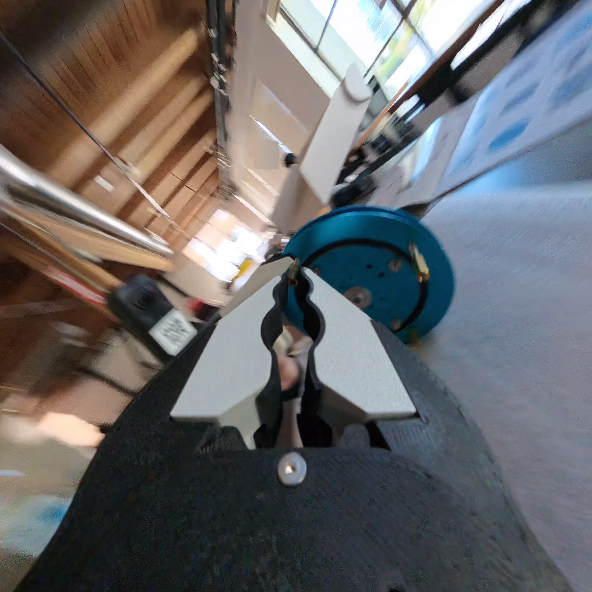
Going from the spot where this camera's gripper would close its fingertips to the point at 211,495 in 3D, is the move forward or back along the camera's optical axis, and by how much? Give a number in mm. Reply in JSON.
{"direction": "back", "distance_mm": 107}

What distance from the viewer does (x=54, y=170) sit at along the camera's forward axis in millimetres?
2882

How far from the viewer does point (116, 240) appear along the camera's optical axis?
4.578m

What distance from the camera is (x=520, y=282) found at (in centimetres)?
15.1

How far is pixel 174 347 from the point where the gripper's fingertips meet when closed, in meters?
0.162

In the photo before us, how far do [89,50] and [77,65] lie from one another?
21.1 cm

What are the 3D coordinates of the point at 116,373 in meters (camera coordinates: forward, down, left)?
(5.000, 1.555, 3.609)

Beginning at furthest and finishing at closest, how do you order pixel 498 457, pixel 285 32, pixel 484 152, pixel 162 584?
pixel 285 32, pixel 484 152, pixel 498 457, pixel 162 584

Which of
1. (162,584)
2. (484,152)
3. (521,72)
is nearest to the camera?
(162,584)

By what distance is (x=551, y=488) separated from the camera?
3.52 inches

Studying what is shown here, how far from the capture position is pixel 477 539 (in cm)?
4.1

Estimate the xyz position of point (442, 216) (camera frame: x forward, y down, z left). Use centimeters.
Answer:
(28.0, -9.0, -16.5)

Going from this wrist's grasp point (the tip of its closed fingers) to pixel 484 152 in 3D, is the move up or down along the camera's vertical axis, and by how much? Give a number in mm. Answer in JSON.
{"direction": "up", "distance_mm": 160}

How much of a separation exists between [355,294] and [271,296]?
80 mm

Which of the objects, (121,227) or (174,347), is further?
(121,227)

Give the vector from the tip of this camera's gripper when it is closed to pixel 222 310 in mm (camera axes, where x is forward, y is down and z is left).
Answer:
(28, 24, 52)

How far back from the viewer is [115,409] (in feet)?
15.615

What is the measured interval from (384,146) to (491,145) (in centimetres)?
257.2

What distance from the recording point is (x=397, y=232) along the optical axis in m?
0.142

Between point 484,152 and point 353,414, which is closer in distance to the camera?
point 353,414

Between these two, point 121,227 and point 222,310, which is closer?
point 222,310

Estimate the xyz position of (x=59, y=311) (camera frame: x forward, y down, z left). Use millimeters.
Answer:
(3987, 250, 3799)

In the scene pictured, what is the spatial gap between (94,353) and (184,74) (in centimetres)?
503.7

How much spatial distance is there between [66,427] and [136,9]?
558.1 centimetres

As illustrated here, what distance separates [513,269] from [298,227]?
0.615m

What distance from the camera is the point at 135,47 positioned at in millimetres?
2994

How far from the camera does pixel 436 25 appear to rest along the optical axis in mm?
2699
